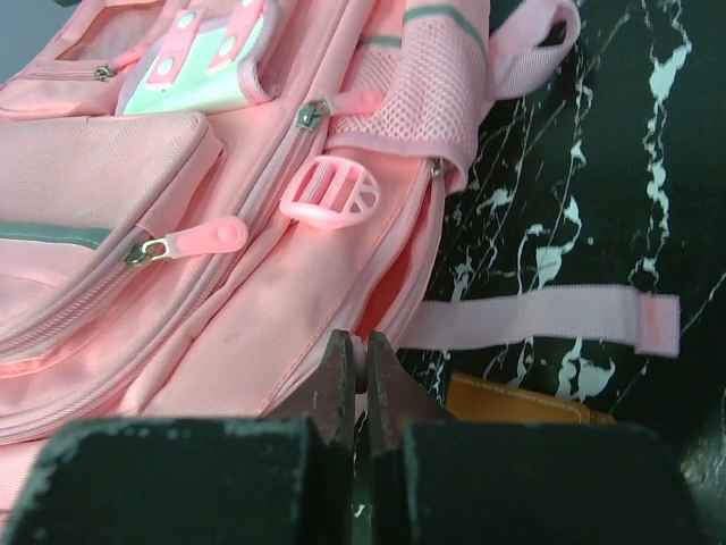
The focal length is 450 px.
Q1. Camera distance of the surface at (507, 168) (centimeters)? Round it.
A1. 26 cm.

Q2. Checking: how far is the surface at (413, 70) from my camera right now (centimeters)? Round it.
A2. 19 cm.

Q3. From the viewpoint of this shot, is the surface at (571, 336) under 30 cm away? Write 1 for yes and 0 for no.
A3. 1

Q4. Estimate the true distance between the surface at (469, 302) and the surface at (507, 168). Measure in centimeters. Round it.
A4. 8 cm.

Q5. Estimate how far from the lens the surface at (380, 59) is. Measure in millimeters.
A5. 207 mm.

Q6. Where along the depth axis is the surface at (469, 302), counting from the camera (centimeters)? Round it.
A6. 25 cm.

